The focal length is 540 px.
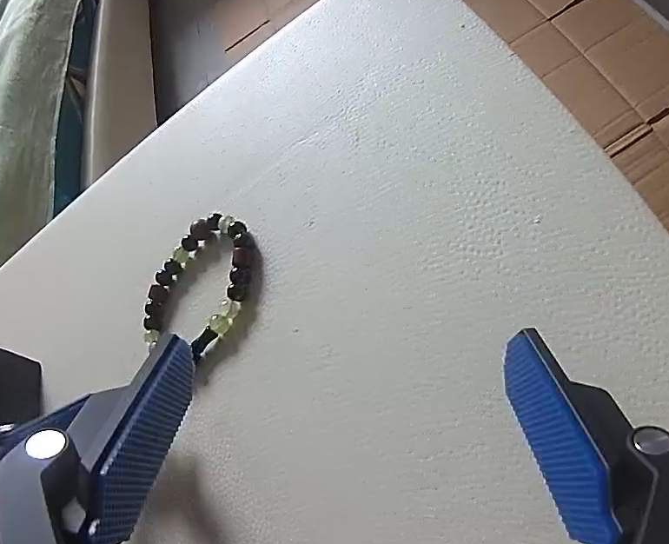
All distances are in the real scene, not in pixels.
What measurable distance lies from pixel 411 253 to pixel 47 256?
25.6cm

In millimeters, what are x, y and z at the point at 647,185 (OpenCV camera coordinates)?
(385, -95, 572)

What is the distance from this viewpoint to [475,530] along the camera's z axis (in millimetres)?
143

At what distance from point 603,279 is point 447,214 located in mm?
60

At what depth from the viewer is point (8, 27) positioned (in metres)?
0.688

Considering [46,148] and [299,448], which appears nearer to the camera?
[299,448]

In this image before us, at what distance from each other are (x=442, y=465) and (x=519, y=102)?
129 mm

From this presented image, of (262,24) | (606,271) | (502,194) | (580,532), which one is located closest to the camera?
(580,532)

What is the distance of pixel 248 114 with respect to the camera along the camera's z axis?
0.262m

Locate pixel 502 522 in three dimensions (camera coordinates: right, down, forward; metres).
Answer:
(0.048, 0.075, 0.140)

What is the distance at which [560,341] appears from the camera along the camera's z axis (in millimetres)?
149

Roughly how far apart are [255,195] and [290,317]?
64 mm

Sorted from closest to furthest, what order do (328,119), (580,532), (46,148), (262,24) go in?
1. (580,532)
2. (328,119)
3. (46,148)
4. (262,24)

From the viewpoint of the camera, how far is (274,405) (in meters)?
0.195

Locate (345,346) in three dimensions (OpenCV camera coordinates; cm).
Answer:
(0.4, 2.6, 18.8)

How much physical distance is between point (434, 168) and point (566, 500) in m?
0.136

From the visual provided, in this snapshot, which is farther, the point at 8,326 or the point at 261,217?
the point at 8,326

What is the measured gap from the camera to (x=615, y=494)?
0.071 metres

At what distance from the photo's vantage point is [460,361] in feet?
0.538

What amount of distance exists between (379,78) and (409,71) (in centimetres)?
1.5

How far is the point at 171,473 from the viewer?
208mm

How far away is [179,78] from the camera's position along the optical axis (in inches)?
46.70

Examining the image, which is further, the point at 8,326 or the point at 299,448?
the point at 8,326
